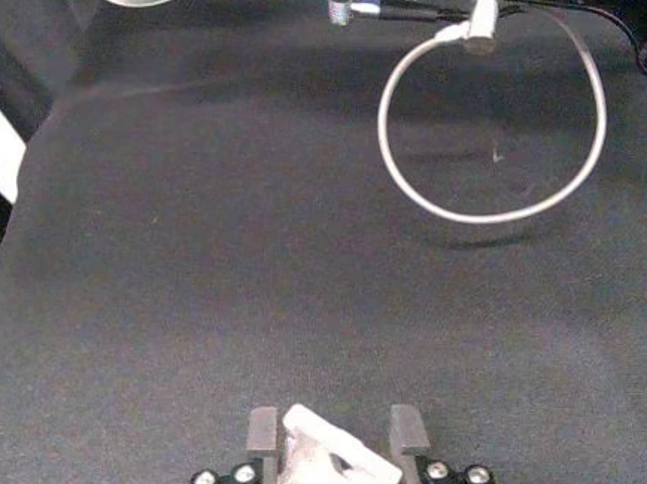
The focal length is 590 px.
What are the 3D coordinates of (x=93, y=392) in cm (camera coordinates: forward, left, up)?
(21.6, 8.6, -5.6)

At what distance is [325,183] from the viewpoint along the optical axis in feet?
0.90

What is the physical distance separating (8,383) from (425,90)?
239 millimetres

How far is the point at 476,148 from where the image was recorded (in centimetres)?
28.2

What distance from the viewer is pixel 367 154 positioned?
0.934 ft

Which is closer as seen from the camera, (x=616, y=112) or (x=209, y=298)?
(x=209, y=298)

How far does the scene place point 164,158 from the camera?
292 mm

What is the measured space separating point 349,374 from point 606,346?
0.09 meters

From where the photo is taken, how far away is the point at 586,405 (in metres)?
0.20

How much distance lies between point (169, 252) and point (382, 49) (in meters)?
0.17

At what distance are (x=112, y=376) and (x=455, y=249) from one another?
14.5 cm

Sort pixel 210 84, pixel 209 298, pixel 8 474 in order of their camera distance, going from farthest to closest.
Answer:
pixel 210 84 → pixel 209 298 → pixel 8 474

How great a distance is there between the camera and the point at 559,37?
13.06 inches

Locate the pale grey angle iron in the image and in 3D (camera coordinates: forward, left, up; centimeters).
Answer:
(325, 483), at (15.8, 0.0, -6.4)

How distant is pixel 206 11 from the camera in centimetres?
37.6

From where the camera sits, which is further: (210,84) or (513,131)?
(210,84)

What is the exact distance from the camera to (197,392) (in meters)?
0.21

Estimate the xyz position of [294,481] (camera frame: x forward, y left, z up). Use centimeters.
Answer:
(15.8, 0.8, -6.4)
